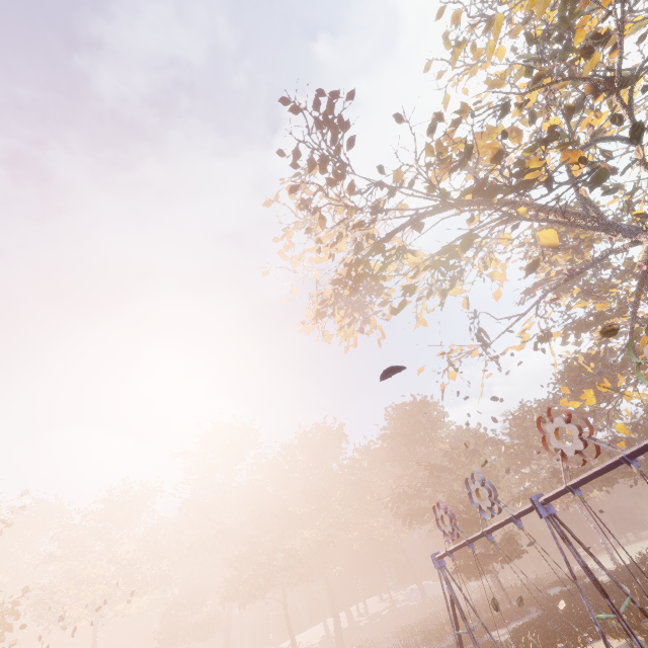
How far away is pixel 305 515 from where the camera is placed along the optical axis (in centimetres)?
5412

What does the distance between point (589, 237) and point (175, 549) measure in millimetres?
68755

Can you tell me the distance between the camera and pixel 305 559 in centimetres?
5081

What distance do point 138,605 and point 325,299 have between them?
6108 cm

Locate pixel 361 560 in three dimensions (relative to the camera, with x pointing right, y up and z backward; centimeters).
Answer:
(864, -5381, -7375)

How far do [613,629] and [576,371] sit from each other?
28656mm

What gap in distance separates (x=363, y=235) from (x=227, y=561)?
57095 millimetres

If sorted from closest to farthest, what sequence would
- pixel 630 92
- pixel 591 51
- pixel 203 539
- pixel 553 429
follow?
pixel 553 429, pixel 630 92, pixel 591 51, pixel 203 539

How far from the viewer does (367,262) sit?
19.6 meters

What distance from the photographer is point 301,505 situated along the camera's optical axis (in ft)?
177

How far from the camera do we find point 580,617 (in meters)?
19.0

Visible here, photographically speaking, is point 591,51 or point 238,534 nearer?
point 591,51

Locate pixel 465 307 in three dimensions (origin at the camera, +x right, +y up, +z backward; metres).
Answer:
(9.61, 1.14, -22.05)

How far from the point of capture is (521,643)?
18828mm

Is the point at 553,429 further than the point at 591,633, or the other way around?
the point at 591,633

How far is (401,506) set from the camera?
1967 inches

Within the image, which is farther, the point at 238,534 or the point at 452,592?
the point at 238,534

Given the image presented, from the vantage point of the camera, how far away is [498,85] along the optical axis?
17297mm

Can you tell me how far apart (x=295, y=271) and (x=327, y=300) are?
9.46ft

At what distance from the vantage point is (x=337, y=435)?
69938 millimetres

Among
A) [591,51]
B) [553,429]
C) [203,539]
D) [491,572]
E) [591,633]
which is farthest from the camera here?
[203,539]

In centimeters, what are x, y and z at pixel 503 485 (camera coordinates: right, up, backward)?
(2538, -2280, -4575)

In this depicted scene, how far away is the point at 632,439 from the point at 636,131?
38900 mm
